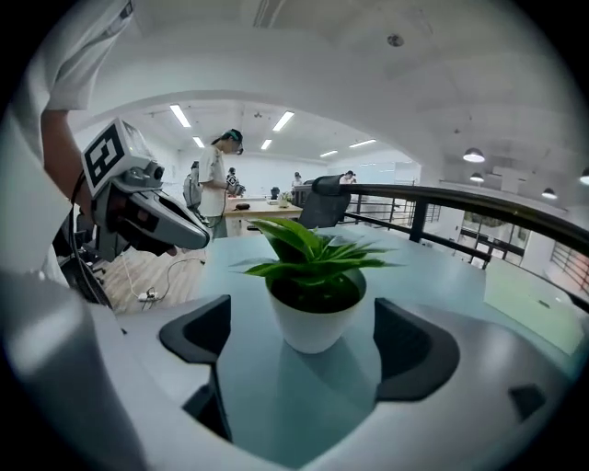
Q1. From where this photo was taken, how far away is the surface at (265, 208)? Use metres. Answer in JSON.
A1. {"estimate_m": 1.402}

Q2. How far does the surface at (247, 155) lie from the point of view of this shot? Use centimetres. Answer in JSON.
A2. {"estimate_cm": 557.3}

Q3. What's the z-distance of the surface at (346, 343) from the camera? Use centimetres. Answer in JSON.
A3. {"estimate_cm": 14.8}

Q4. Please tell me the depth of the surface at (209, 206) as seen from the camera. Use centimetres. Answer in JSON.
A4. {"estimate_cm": 107.7}

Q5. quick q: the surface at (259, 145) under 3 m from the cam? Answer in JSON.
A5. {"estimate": false}

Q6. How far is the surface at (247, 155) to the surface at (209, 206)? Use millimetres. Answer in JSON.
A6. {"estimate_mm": 5773}

